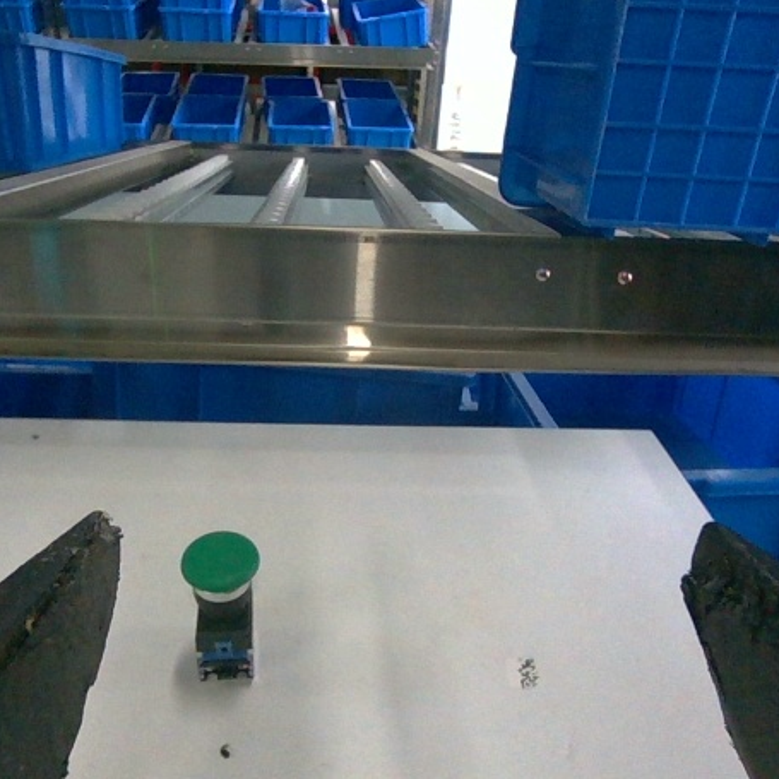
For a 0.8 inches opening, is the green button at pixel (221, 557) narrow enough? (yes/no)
No.
